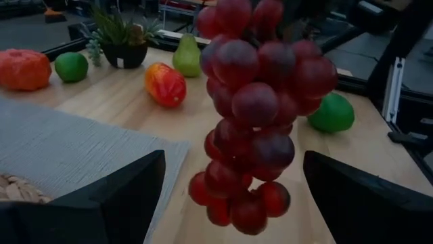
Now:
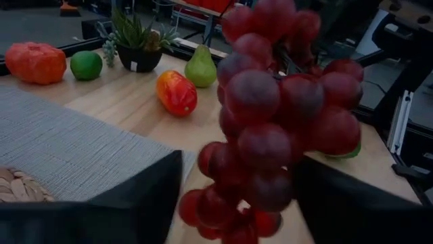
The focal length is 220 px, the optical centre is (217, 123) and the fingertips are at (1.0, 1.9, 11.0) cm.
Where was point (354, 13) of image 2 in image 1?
out of view
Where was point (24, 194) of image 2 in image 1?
[19, 198]
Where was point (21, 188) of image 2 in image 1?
[16, 191]
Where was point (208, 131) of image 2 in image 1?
[200, 119]
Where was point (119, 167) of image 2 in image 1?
[113, 162]
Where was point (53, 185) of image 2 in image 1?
[48, 186]
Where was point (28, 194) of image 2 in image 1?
[23, 197]
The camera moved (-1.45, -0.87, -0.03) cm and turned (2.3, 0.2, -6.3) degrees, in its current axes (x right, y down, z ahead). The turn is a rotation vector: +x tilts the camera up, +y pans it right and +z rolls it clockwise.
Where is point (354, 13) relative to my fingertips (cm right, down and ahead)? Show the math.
Same point in image 1: out of view, so can't triangulate
Estimated depth ≈ 14.3 cm
Right of the camera ≈ 9.0 cm
Down from the camera ≈ -7.3 cm
Offset = (right, down, depth) - fingertips = (9.0, -7.3, 14.3) - (1.0, 1.9, 11.0) = (8.0, -9.2, 3.3) cm
Would the fingertips close on that exact spot? no
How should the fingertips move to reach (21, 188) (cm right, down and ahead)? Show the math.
Same point in image 1: (16, 191)
Lens distortion: small
With the camera's turn undone = (16, 191) rotated by (-2.3, -0.2, 6.3) degrees = (5, 178)
Parallax in x = 5 - 21 = -16 px
Pixels from centre = 5 - 217 = -212 px
Depth = (focal length × move right - pixels from centre × move ahead) / parallax = (220 × (-1.45) - (-212) × (-0.03)) / (-16) = (-319 - 6.36) / (-16) = -325.36 / (-16) = 20.3 cm
Right of the camera ≈ -18.4 cm
Down from the camera ≈ 6.0 cm
Offset = (right, down, depth) - fingertips = (-18.4, 6.0, 20.3) - (1.0, 1.9, 11.0) = (-19.4, 4.1, 9.3) cm
Would the fingertips close on that exact spot? no
